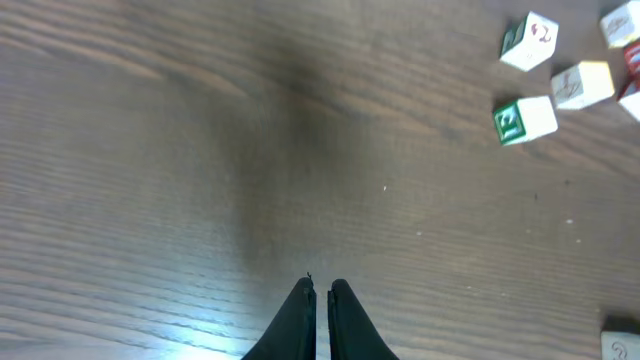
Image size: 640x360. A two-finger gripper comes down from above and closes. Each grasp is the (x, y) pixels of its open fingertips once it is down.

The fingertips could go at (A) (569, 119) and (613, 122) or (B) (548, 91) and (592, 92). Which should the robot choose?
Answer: B

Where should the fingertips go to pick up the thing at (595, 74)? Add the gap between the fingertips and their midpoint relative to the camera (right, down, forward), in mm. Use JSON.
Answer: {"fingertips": [[555, 66], [574, 119]], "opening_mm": 52, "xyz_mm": [224, -82, 296]}

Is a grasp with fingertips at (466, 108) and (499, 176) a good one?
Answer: No

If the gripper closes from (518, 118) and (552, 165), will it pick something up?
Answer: No

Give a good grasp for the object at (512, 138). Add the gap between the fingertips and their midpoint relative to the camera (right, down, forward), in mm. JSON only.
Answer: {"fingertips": [[475, 114], [554, 135]], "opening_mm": 79, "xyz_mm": [167, -48, 279]}

